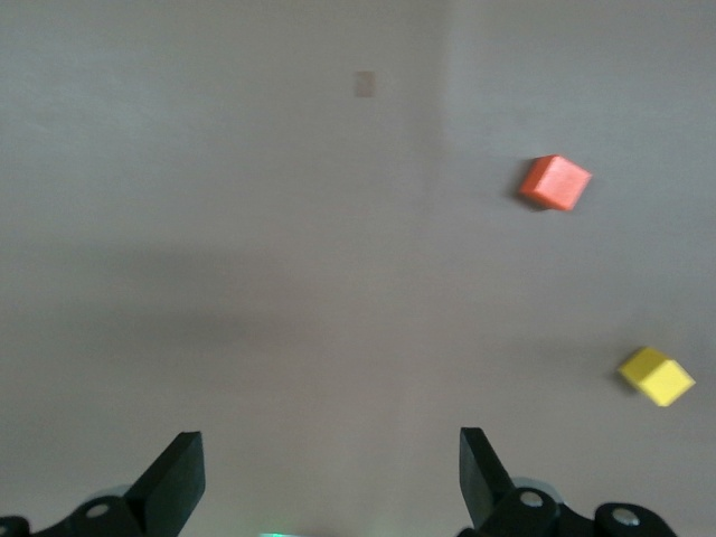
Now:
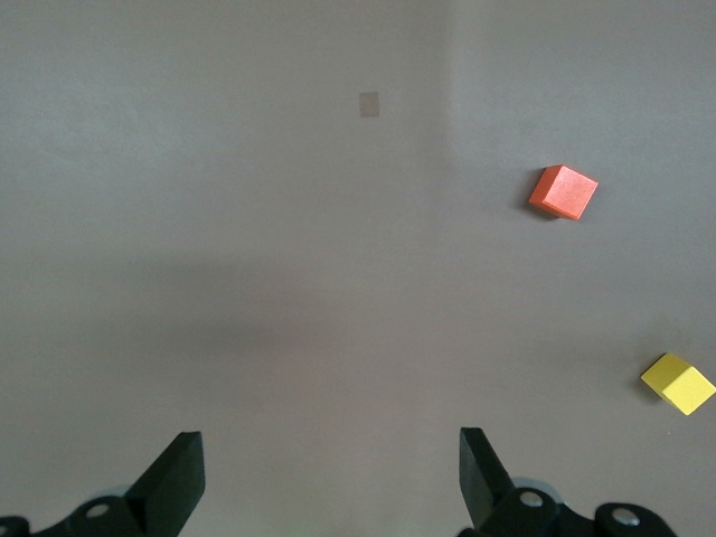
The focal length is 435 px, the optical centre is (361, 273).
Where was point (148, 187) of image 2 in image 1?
[129, 158]
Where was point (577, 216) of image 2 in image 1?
[568, 207]
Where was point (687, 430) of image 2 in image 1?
[661, 421]
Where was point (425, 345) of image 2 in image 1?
[411, 332]
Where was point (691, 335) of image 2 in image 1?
[670, 329]
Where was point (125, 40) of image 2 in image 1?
[108, 0]
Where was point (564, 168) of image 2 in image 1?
[557, 158]
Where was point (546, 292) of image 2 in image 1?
[533, 282]
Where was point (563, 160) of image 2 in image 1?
[557, 151]
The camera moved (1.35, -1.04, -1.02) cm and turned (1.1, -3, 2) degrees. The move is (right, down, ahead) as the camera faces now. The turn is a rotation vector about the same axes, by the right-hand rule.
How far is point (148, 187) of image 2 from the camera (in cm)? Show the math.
Same point in image 1: (129, 158)
Lens distortion: small
Without the rotation = (129, 158) rotated by (-1.1, 3, -2) degrees = (155, 177)
Shift in y = 177 - 187 = -10 px
Pixels from centre = 177 - 273 = -96 px
Depth = (focal length * move down - pixels from centre * move ahead) / shift = (435 * (-1.04) - (-96) * (-1.02)) / (-10) = (-452.4 - 97.92) / (-10) = -550.32 / (-10) = 55.0 cm
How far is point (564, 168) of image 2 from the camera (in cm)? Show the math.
Same point in image 1: (557, 158)
Lens distortion: small
Without the rotation = (557, 158) rotated by (-1.1, 3, -2) degrees = (580, 157)
Shift in x = 580 - 564 = 16 px
Pixels from centre = 580 - 361 = 219 px
Depth = (focal length * move right - pixels from centre * move ahead) / shift = (435 * 1.35 - 219 * (-1.02)) / 16 = (587.25 - (-223.38)) / 16 = 810.63 / 16 = 50.7 cm
